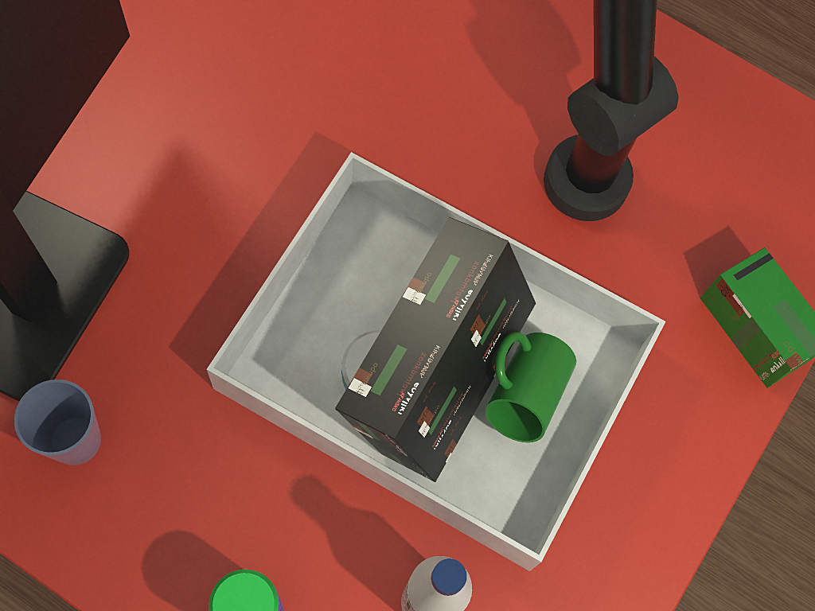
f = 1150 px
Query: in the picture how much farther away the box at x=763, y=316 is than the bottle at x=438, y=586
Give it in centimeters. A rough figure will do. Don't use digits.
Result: twenty-seven centimetres
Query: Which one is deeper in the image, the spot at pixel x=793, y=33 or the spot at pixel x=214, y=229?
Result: the spot at pixel x=793, y=33
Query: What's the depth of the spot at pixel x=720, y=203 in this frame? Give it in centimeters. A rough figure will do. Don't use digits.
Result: one hundred forty centimetres
